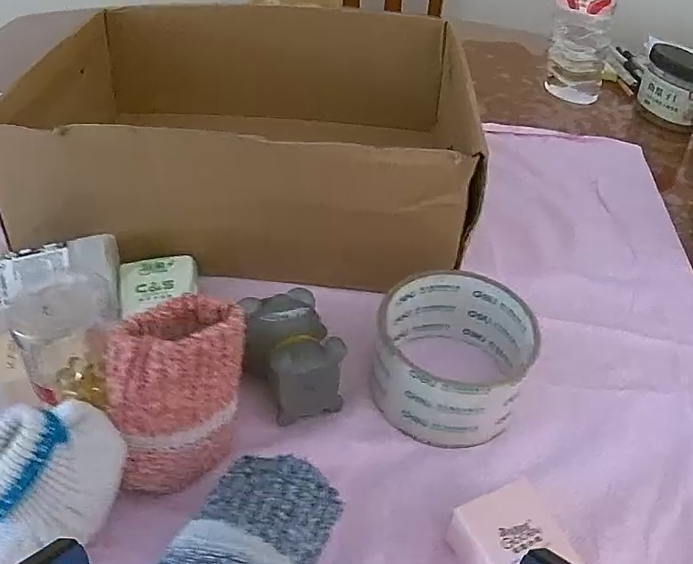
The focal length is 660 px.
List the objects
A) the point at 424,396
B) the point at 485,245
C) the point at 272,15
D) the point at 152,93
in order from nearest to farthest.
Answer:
the point at 424,396, the point at 485,245, the point at 272,15, the point at 152,93

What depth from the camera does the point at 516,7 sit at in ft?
4.134

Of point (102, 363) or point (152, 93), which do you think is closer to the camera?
point (102, 363)

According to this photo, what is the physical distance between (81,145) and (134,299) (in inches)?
3.85

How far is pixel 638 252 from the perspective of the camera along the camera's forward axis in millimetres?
468

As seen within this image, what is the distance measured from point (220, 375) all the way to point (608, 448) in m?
0.210

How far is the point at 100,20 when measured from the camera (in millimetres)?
494

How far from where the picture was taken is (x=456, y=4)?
1278mm

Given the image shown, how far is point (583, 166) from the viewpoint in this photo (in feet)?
1.814

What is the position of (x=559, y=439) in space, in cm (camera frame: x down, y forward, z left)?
(8.1, 33.7, -11.6)

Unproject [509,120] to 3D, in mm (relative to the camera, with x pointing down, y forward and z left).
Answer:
(-157, 610, -155)

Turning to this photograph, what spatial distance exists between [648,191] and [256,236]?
1.155 ft

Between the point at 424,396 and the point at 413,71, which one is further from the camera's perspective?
the point at 413,71

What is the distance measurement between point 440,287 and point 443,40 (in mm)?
249

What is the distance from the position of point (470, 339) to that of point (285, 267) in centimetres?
12.0

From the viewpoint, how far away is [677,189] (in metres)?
0.549

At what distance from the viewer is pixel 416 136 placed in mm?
565

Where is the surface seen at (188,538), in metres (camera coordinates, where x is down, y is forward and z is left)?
(0.102, 0.247, 0.063)

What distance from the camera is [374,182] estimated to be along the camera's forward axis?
363 mm

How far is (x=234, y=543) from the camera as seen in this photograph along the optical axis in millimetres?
242

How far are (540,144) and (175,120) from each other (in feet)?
1.062

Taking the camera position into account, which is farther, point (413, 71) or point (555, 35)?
point (555, 35)

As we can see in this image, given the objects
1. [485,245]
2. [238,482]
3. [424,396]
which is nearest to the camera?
[238,482]
